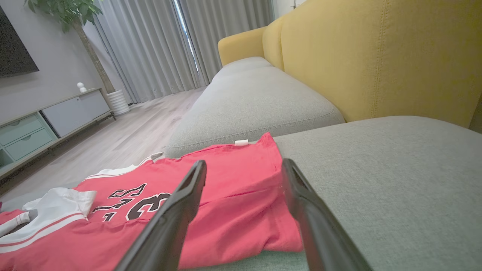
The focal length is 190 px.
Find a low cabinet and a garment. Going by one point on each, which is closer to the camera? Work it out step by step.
Low cabinet: at (49, 120), depth ≈ 176.7 cm
Garment: at (241, 210), depth ≈ 19.1 cm
Compare the depths: 19.1 < 176.7
Closer: garment
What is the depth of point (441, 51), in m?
0.370
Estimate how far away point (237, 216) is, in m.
0.190
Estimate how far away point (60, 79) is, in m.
2.291
